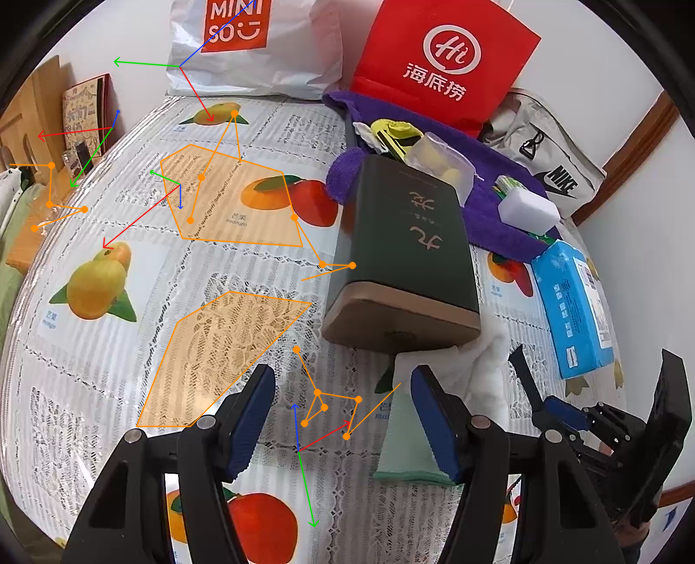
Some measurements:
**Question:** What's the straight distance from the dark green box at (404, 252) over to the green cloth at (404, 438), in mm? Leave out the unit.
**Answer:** 107

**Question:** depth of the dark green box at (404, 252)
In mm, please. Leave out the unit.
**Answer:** 132

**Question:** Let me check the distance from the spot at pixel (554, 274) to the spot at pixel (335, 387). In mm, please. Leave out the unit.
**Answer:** 280

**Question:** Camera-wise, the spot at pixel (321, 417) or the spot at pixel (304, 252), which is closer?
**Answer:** spot at pixel (321, 417)

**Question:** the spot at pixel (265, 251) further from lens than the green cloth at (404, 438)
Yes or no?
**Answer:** Yes

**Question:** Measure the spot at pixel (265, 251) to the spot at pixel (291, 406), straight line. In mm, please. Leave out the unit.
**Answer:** 104

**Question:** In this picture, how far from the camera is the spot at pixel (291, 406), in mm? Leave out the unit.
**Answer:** 141

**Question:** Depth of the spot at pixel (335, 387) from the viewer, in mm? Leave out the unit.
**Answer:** 153

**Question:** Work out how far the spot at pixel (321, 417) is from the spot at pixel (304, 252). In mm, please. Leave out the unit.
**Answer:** 112

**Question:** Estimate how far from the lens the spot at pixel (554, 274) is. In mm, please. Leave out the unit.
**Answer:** 240

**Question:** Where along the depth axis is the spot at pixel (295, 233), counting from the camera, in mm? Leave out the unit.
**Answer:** 192

